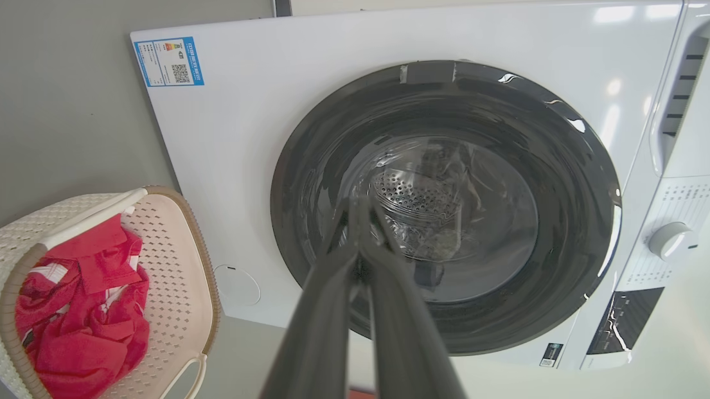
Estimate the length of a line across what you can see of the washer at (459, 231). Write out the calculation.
Actual size ≈ 54.3 cm
Opposite edges: (452, 8), (463, 354)
Apparent size = √((463 - 452)² + (354 - 8)²) = 346 px
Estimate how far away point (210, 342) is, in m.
0.50
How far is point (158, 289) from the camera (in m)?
0.52
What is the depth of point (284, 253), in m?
0.54
